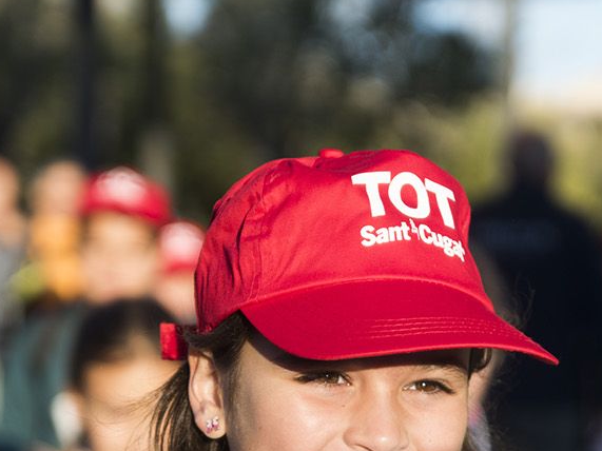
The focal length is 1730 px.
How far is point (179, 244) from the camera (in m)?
6.727
